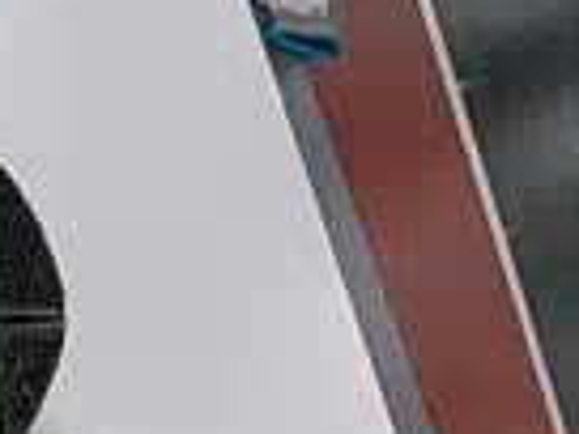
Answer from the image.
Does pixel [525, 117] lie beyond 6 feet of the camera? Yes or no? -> yes
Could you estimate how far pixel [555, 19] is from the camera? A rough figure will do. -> Pixel [555, 19] has a depth from the camera of 14 feet.
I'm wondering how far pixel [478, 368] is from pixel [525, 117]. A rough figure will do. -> A straight line from pixel [525, 117] to pixel [478, 368] would be 4 feet long.
